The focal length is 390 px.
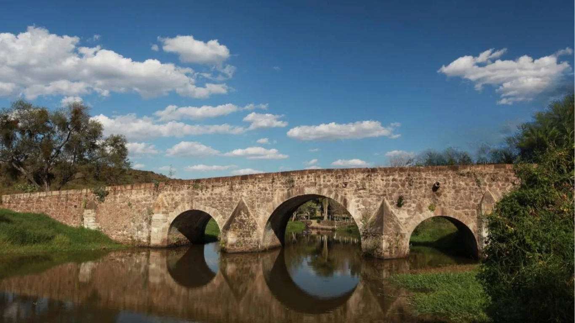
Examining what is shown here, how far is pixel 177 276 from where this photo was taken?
526 inches

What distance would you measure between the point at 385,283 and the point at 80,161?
2919cm

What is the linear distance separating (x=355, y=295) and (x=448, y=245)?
11306 mm

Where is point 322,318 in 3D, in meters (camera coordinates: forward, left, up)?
(8.41, -0.77, -3.43)

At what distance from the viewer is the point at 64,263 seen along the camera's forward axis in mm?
15523

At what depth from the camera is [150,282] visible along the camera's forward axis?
12359 mm

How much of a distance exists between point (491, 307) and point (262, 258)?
12.6 meters

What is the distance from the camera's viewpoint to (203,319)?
827 centimetres

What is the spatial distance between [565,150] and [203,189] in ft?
54.0

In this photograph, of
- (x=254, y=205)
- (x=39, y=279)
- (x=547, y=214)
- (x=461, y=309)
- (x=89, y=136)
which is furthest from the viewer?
(x=89, y=136)

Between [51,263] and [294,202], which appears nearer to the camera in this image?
[51,263]

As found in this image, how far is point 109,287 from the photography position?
38.2 feet

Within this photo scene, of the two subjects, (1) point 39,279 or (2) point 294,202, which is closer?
(1) point 39,279

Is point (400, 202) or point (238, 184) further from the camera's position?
point (238, 184)

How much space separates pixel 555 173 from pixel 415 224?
10947 millimetres

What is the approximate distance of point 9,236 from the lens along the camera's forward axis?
1803 centimetres

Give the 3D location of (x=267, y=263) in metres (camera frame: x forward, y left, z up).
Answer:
(15.64, 0.83, -4.15)

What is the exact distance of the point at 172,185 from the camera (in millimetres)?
20016

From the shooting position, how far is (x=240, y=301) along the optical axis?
10.0m

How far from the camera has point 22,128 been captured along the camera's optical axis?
2995cm

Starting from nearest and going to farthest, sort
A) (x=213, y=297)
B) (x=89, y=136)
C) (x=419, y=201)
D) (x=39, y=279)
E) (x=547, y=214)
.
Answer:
1. (x=547, y=214)
2. (x=213, y=297)
3. (x=39, y=279)
4. (x=419, y=201)
5. (x=89, y=136)

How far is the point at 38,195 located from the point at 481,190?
24.0m

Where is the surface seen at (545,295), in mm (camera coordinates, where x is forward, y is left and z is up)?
(4133, -2762, -1441)
